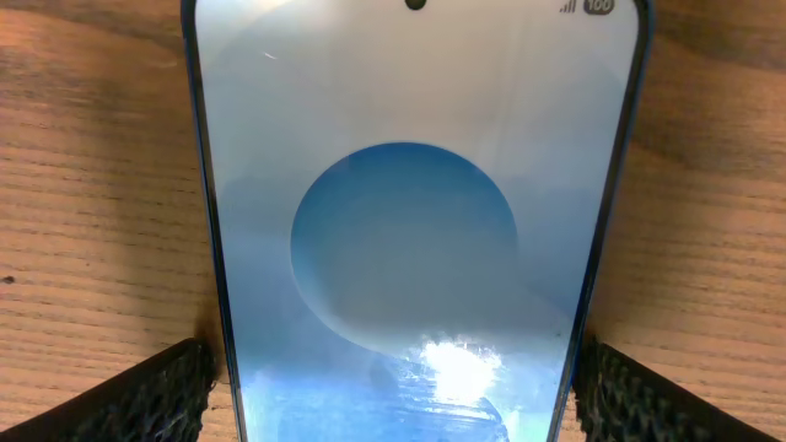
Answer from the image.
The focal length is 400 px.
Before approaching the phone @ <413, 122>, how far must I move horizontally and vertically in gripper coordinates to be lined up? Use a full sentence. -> The sideways and vertical offset from the gripper's axis to the phone @ <413, 122> is 4 millimeters right and 56 millimeters up.
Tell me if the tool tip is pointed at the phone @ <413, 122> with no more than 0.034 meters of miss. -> No.
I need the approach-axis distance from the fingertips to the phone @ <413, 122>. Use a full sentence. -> Ignoring sideways offset, the phone @ <413, 122> is ahead of the fingertips along the gripper's axis by 5 millimeters.
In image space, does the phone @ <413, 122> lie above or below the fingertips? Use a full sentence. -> In the 2D image, the phone @ <413, 122> is above the fingertips.
